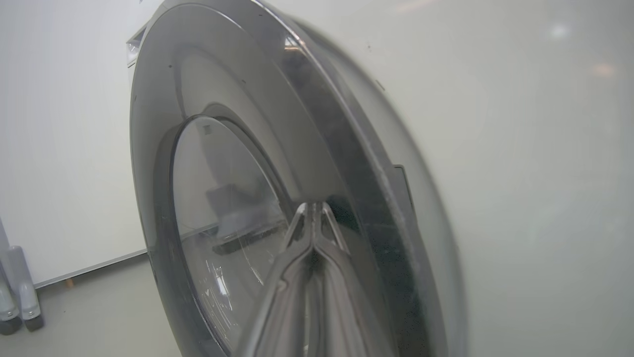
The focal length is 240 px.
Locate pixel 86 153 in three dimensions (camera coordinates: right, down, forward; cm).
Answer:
(-82.1, -8.5, 86.2)

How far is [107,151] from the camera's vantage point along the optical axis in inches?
35.57

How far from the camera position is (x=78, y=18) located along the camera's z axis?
0.779 meters

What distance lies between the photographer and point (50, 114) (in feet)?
2.569

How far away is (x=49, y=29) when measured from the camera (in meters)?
0.733

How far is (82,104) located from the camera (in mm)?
828

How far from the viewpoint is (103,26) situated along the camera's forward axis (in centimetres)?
83.1

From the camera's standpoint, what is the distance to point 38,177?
776 mm

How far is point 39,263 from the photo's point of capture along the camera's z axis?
31.94 inches

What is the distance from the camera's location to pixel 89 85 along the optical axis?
834 mm

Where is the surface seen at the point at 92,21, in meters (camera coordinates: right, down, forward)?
(-0.764, -0.538, 0.804)
